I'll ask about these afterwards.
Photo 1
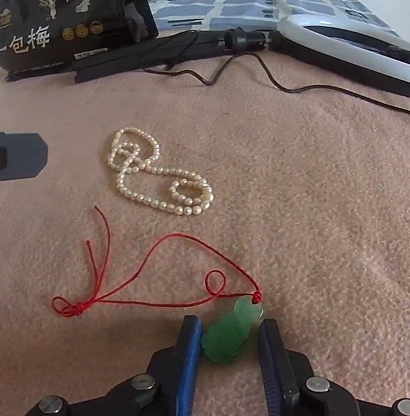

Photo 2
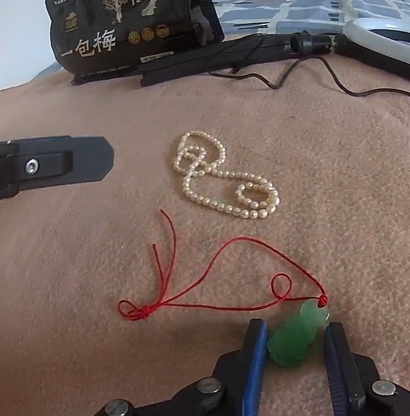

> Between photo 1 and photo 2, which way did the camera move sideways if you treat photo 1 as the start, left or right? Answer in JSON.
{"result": "left"}
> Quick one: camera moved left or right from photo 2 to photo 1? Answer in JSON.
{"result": "right"}
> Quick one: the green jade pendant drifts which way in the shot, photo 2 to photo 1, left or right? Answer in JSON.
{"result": "left"}
